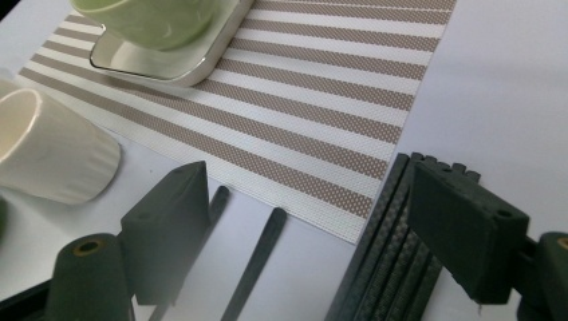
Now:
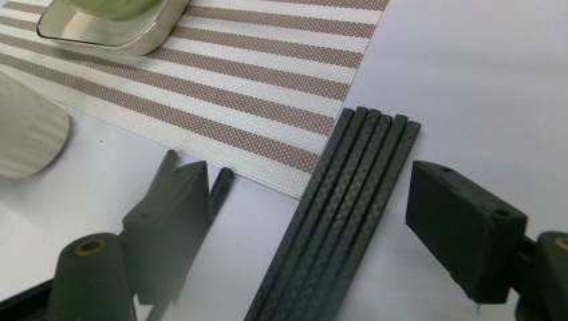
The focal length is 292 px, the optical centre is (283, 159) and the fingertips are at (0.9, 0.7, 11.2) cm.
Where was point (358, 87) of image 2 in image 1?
[411, 131]
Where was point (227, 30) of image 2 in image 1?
[273, 64]
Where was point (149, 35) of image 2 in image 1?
[197, 69]
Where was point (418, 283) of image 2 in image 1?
out of view
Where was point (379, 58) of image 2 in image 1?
[432, 101]
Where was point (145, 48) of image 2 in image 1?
[192, 80]
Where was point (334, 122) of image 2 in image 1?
[387, 166]
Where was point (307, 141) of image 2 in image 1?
[360, 184]
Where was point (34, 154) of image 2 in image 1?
[87, 182]
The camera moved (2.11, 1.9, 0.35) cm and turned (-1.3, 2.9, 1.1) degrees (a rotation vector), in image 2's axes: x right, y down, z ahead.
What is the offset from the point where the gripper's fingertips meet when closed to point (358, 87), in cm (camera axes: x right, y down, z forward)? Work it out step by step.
Same point in image 1: (411, 131)
Lens distortion: small
Without the rotation = (411, 131) rotated by (1.3, -2.9, -1.1) degrees = (393, 123)
Disparity in y = 123 − 87 = 36 px
Pixels from centre = 123 − 159 = -36 px
Depth = (focal length × move down − pixels from centre × move ahead) ÷ disparity = (292 × 1.9 − (-36) × 0.35) ÷ 36 = (554.8 − (-12.6)) ÷ 36 = 567.4 ÷ 36 = 15.8 cm
Right of the camera = (x − centre x) × depth ÷ focal length = (358 − 283) × 15.8 ÷ 292 = 4.1 cm
Down from the camera = (y − centre y) × depth ÷ focal length = (87 − 159) × 15.8 ÷ 292 = -3.9 cm
From the fingertips = (right, down, depth) − fingertips = (4.1, -3.9, 15.8) − (0.9, 0.7, 11.2) = (3.2, -4.6, 4.6) cm
Is that point where the fingertips would close? no
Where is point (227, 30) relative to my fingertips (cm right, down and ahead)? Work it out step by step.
Same point in image 1: (273, 64)
Lens distortion: small
Without the rotation = (273, 64) rotated by (1.3, -2.9, -1.1) degrees = (256, 57)
Disparity in x = 256 − 227 = 29 px
Pixels from centre = 256 − 283 = -27 px
Depth = (focal length × move right − pixels from centre × move ahead) ÷ disparity = (292 × 2.11 − (-27) × 0.35) ÷ 29 = (616.12 − (-9.45)) ÷ 29 = 625.57 ÷ 29 = 21.6 cm
Right of the camera = (x − centre x) × depth ÷ focal length = (227 − 283) × 21.6 ÷ 292 = -4.1 cm
Down from the camera = (y − centre y) × depth ÷ focal length = (30 − 159) × 21.6 ÷ 292 = -9.5 cm
From the fingertips = (right, down, depth) − fingertips = (-4.1, -9.5, 21.6) − (0.9, 0.7, 11.2) = (-5.0, -10.2, 10.4) cm
Is that point where the fingertips would close? no
